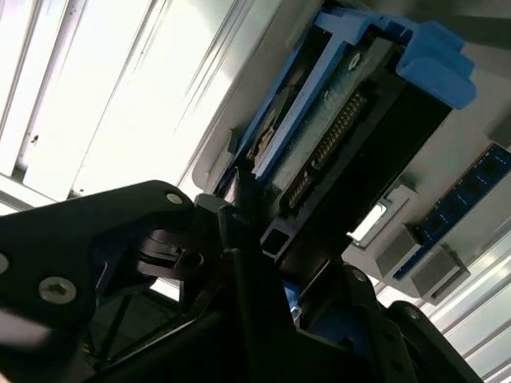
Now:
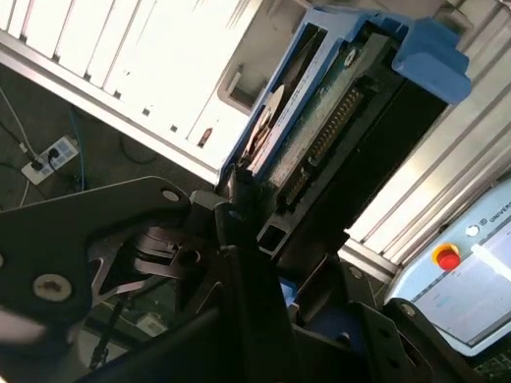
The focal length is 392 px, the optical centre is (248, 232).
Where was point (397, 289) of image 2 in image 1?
out of view
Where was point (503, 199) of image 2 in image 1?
out of view
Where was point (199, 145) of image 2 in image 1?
hidden
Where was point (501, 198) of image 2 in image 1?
out of view
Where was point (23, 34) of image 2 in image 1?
out of view
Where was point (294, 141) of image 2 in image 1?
moved
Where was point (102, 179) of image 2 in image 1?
hidden
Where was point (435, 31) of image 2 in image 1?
on the gripper
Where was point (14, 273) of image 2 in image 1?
on the gripper
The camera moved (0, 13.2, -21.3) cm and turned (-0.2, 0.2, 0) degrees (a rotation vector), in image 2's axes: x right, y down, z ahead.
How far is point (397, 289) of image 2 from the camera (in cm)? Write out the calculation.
Match in image 1: out of view, so can't triangulate
Estimated depth ≈ 59.7 cm
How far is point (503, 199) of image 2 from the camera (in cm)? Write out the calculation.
Match in image 1: out of view, so can't triangulate
Estimated depth ≈ 51.1 cm
